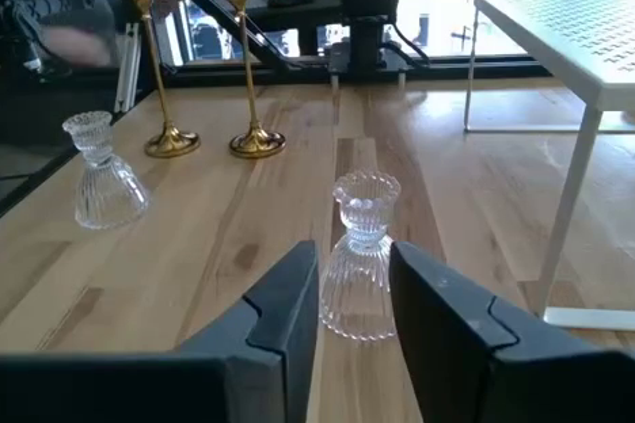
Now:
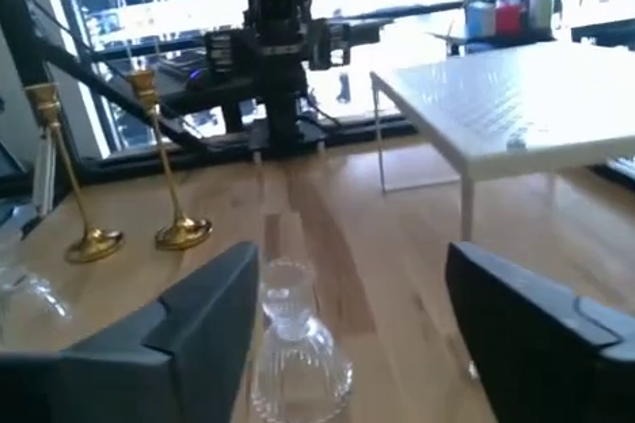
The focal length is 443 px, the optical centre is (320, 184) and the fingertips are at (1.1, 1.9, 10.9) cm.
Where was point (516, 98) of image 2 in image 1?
out of view
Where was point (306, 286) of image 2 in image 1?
[389, 202]
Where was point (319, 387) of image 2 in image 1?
[381, 305]
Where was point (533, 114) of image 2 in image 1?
out of view
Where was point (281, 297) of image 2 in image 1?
[363, 208]
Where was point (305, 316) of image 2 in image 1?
[382, 233]
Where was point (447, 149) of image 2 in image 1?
[573, 75]
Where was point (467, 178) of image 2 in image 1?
[594, 108]
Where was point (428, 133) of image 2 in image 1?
[548, 57]
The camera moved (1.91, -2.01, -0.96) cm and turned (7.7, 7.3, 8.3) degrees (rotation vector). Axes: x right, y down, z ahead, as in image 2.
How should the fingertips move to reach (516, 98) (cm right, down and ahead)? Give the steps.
In image 1: out of view, so can't triangulate
Estimated depth ~ 32.1 cm
Right of the camera = (x - centre x) * depth / focal length = (516 - 320) * 32.1 / 443 = 14.2 cm
Down from the camera = (y - centre y) * depth / focal length = (98 - 184) * 32.1 / 443 = -6.2 cm
From the fingertips = (right, down, depth) - fingertips = (14.2, -6.2, 32.1) - (1.1, 1.9, 10.9) = (13.1, -8.1, 21.2) cm
Between the fingers? no
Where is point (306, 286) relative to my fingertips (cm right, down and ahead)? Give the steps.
In image 1: (389, 202)
Lens distortion: small
Without the rotation = (389, 202) rotated by (-7.7, -7.3, -8.3) degrees = (339, 255)
Parallax in x = 339 - 306 = 33 px
Pixels from centre = 339 - 320 = 19 px
Depth = (focal length * move right - pixels from centre * move ahead) / parallax = (443 * 1.91 - 19 * (-0.96)) / 33 = (846.13 - (-18.24)) / 33 = 864.37 / 33 = 26.2 cm
Right of the camera = (x - centre x) * depth / focal length = (306 - 320) * 26.2 / 443 = -0.8 cm
Down from the camera = (y - centre y) * depth / focal length = (286 - 184) * 26.2 / 443 = 6.0 cm
From the fingertips = (right, down, depth) - fingertips = (-0.8, 6.0, 26.2) - (1.1, 1.9, 10.9) = (-1.9, 4.1, 15.3) cm
Between the fingers? no
